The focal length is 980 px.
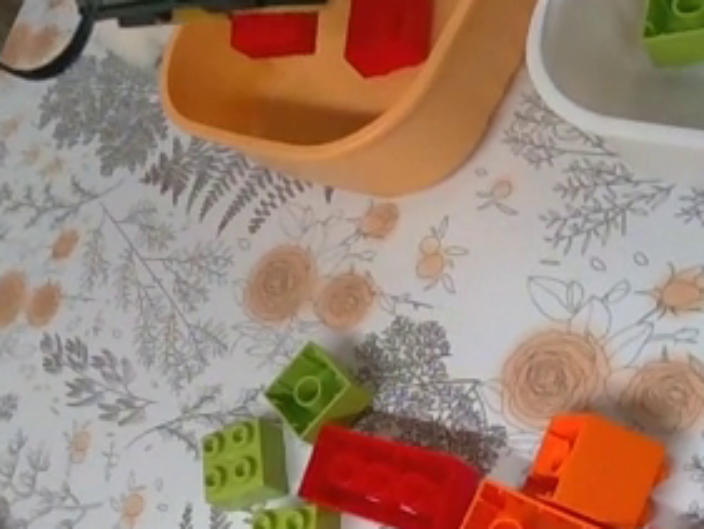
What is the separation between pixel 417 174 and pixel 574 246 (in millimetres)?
73

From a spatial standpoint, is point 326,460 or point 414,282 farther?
point 414,282

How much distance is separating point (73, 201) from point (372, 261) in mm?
232

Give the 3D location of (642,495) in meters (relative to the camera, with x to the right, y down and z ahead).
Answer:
(0.093, 0.075, 0.329)

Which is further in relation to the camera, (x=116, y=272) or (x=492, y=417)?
(x=116, y=272)

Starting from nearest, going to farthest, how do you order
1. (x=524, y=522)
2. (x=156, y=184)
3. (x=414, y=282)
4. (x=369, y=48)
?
(x=524, y=522) < (x=414, y=282) < (x=369, y=48) < (x=156, y=184)

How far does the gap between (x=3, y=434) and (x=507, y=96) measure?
32.8 cm

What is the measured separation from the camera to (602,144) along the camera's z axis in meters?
0.412

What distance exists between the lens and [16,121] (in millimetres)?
668

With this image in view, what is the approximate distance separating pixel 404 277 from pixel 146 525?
16.9cm

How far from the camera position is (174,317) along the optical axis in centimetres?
50.2

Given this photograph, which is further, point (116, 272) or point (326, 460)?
point (116, 272)

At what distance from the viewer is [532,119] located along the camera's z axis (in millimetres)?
435

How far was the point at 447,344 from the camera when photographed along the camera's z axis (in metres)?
0.410

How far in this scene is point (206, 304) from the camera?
0.493 meters

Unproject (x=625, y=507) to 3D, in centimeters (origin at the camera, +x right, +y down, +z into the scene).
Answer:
(8.7, 7.9, 32.8)

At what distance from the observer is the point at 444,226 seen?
0.435 meters

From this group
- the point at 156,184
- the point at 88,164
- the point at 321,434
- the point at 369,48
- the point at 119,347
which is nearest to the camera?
the point at 321,434

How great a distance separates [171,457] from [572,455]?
0.686 ft

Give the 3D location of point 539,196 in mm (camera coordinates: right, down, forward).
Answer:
(74, -26, 417)

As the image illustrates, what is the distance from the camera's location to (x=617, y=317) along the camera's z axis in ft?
1.239

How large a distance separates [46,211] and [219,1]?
30.3cm

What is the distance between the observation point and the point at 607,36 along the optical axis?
0.391 metres
